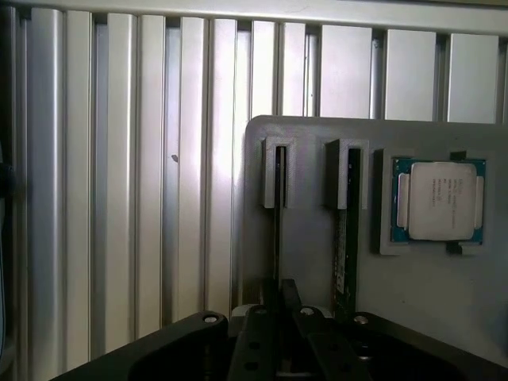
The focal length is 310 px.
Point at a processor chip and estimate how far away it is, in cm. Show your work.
Position in the image: (438, 198)
Edge pixels: (437, 240), (439, 162)
Size in the image = √((439 - 437)² + (240 - 162)²) = 78 px
Physical size ≈ 4.2 cm
Depth = focal length · physical size / size in the image = 310 · 4.2 / 78 = 16.7 cm
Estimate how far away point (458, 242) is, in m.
0.17
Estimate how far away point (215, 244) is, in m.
0.18
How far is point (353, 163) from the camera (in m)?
0.15
